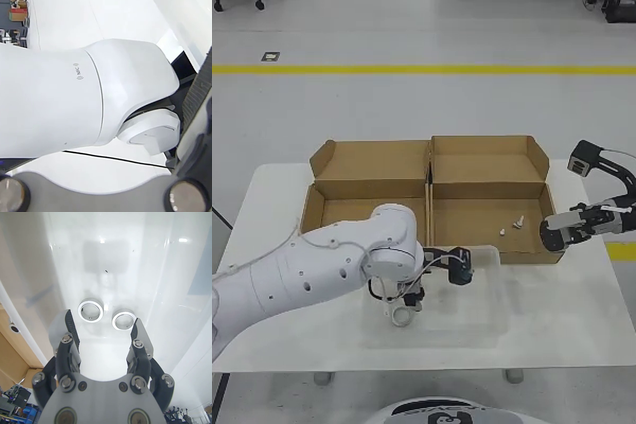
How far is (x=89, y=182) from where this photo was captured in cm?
239.9

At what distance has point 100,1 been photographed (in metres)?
2.059

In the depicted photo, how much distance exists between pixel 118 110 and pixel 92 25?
194.8cm

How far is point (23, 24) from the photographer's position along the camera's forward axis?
4.020 metres

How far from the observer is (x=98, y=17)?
7.032ft

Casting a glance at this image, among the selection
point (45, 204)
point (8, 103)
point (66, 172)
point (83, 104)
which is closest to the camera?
point (45, 204)

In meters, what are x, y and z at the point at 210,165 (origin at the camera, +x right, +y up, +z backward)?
(0.029, -0.017, -0.074)

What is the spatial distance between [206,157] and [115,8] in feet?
6.345

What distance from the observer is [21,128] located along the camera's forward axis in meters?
0.419

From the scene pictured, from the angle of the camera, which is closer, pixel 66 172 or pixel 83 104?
pixel 83 104

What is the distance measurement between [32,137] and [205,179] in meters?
0.397

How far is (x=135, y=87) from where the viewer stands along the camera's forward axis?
0.490m

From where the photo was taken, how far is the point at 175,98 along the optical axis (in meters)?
0.558

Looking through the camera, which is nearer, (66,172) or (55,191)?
(55,191)

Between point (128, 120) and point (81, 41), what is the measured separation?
85.63 inches

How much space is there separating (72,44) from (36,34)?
1513 mm

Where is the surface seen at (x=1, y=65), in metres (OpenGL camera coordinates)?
(-0.190, 0.069, -0.417)

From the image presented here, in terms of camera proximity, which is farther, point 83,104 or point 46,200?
point 83,104

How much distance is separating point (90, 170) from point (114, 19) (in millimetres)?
1367

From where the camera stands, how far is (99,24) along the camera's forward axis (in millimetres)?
2146

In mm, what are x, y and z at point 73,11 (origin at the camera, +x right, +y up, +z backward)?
(-427, 1097, -2662)

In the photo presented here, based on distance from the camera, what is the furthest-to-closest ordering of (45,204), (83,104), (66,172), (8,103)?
(66,172), (83,104), (8,103), (45,204)

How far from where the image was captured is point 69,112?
457mm
